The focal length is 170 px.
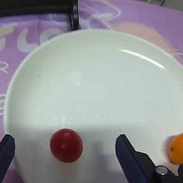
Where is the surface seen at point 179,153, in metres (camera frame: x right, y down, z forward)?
(0.096, 0.064, 0.148)

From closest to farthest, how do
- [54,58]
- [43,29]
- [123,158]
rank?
[123,158], [54,58], [43,29]

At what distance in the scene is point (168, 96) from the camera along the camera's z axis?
0.730 ft

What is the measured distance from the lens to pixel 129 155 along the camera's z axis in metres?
0.092

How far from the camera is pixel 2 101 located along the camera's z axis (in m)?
0.174

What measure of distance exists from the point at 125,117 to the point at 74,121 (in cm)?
6.1

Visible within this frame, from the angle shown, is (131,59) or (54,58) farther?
(131,59)

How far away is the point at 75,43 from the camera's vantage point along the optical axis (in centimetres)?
22.3

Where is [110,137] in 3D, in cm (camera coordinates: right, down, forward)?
(2.1, 4.9, 17.4)

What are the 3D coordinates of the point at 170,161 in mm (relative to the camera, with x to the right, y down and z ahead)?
(95, 80, 165)

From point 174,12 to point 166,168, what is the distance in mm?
490

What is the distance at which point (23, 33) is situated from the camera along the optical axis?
0.247m

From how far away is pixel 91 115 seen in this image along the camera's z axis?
0.610ft

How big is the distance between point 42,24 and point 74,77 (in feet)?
0.436

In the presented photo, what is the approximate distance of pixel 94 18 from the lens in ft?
1.023

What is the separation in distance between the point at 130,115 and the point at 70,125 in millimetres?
74

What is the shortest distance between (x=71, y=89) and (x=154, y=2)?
3.206 feet

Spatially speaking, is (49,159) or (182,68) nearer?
(49,159)

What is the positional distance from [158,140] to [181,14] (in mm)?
423

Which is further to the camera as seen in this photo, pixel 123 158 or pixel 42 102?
pixel 42 102

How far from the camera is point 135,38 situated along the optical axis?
248mm

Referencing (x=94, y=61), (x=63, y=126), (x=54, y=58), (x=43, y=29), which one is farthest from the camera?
(x=43, y=29)

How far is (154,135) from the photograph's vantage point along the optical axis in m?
0.184
